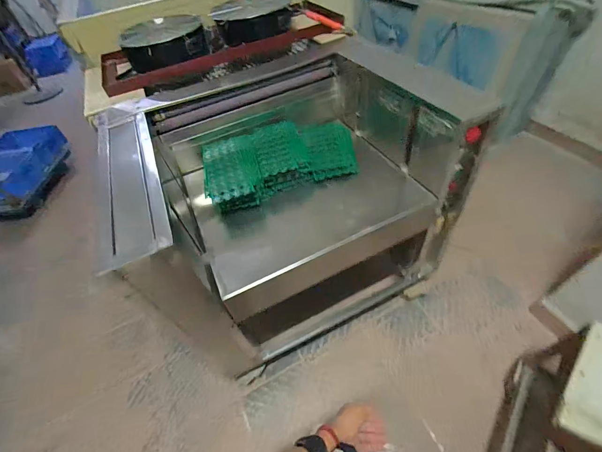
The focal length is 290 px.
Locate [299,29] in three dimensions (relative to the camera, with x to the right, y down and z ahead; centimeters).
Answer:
(-0.7, -79.2, 117.4)

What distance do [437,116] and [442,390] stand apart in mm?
1060

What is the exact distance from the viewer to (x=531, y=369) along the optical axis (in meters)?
1.078

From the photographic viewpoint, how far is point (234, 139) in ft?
3.476

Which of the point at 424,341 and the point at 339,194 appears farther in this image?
the point at 424,341

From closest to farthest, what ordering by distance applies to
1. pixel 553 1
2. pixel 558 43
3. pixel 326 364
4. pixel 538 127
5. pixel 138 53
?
pixel 138 53 < pixel 326 364 < pixel 553 1 < pixel 558 43 < pixel 538 127

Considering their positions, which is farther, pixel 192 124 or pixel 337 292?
pixel 337 292

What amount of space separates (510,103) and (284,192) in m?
1.784

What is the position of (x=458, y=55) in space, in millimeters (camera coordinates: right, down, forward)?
(1013, -1101, 1879)

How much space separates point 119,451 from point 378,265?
1.305 m

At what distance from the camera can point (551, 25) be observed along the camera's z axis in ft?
4.936

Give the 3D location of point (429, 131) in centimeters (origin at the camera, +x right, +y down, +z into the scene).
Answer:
(35.4, -26.0, 80.2)

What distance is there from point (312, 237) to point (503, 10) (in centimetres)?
173.8

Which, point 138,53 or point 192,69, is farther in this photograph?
point 192,69

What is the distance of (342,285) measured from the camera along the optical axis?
4.518 ft

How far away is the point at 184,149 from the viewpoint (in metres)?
1.114

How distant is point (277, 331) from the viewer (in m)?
1.255

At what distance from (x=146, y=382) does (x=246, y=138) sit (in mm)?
1125

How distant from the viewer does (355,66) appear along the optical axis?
1.015m

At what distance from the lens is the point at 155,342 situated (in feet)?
4.385

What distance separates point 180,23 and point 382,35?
1.675 m

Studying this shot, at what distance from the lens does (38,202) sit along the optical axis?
6.903 ft

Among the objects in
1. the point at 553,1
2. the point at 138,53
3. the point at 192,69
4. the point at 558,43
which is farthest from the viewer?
the point at 558,43
